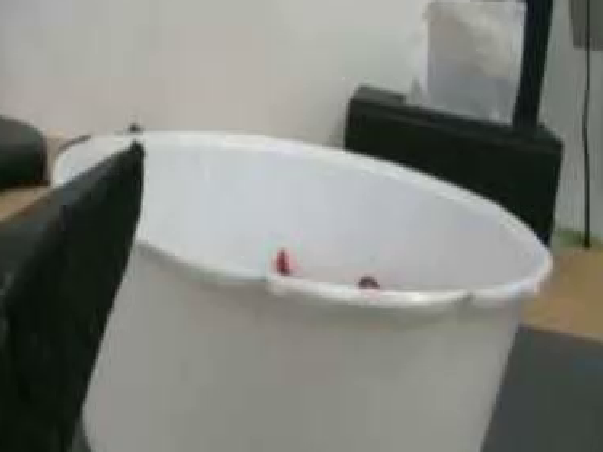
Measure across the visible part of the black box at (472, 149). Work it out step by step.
Actual size ≈ 19.8 cm
Opposite edges: (355, 95), (557, 189)
Apparent size = √((557 − 355)² + (189 − 95)²) = 223 px
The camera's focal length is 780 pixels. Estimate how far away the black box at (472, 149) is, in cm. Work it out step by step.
Distance = focal length × actual size / apparent size = 780 × 19.8 / 223 = 69.3 cm
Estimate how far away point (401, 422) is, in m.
0.300
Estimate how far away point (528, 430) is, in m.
0.440
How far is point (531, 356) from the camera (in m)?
0.533
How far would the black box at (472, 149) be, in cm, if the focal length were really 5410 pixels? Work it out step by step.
Distance = focal length × actual size / apparent size = 5410 × 19.8 / 223 = 480.3 cm
